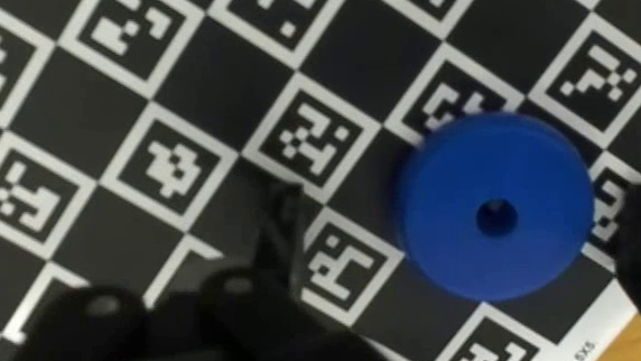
Input: Is the blue disc neither right of the centre nor in the exact middle of the photo?
[a] no
[b] yes
Output: a
Input: Which border of the frame, left or right, lies furthest from the blue disc?
[a] right
[b] left
Output: b
